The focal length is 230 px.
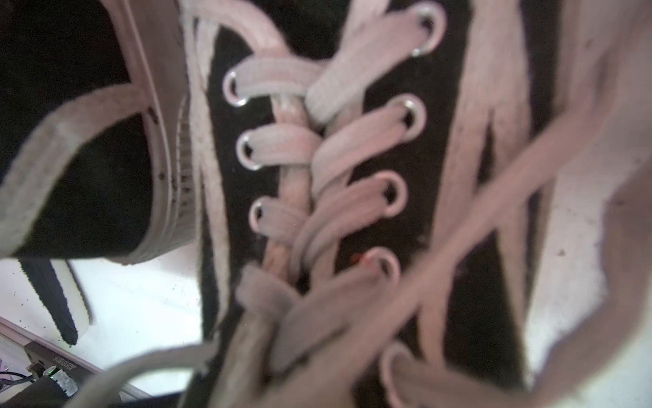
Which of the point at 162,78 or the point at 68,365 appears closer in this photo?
the point at 162,78

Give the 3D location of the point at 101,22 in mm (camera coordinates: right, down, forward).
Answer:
(-69, -54, 73)

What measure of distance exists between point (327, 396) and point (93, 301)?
297 millimetres

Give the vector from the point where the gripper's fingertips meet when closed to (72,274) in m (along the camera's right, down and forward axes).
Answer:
(-0.249, 0.016, 0.136)

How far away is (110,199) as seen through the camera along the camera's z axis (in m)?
0.083

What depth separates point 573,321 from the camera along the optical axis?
89mm

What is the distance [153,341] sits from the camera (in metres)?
0.212

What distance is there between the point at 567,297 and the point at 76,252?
18.9 cm

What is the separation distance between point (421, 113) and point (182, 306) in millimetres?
204

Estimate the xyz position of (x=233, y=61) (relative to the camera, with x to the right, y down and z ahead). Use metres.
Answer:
(-0.023, -0.036, 0.062)

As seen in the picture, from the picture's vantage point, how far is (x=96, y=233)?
0.284 feet

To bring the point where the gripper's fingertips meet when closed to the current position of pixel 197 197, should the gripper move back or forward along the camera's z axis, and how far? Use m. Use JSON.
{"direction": "back", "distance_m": 0.022}

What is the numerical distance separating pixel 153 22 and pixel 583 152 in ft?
0.495

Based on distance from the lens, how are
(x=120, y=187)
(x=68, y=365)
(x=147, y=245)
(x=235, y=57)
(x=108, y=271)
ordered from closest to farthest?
(x=235, y=57)
(x=120, y=187)
(x=147, y=245)
(x=108, y=271)
(x=68, y=365)

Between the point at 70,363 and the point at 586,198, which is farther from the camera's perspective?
the point at 70,363

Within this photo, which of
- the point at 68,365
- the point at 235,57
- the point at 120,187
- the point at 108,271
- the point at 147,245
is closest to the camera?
the point at 235,57

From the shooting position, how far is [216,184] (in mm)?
68

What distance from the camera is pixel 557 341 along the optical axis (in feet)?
0.305

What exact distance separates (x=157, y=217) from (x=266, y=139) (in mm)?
71

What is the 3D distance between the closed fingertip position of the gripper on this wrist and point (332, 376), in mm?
45

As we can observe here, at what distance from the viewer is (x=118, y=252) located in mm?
100

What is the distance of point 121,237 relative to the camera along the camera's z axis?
94 millimetres

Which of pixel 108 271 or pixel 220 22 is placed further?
pixel 108 271

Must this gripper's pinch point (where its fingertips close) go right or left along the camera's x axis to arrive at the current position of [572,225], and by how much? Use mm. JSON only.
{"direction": "right", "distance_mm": 90}

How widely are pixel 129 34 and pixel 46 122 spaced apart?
3.7cm

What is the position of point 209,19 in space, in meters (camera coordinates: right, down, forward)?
(-0.029, -0.047, 0.063)

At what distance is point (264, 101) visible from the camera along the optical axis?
0.200 ft
